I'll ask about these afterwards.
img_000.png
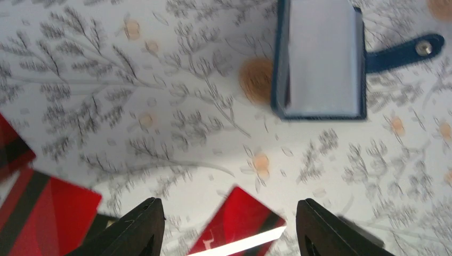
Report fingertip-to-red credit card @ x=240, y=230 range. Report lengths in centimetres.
9.4
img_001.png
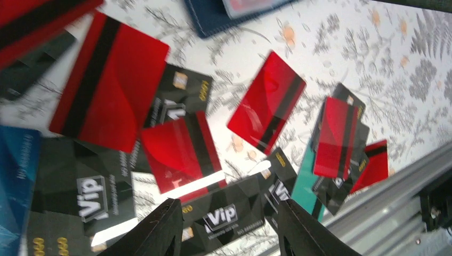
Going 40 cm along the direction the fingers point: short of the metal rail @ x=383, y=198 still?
nope
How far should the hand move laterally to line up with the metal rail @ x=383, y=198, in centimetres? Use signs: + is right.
+20.6
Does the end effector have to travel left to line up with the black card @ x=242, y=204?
nope
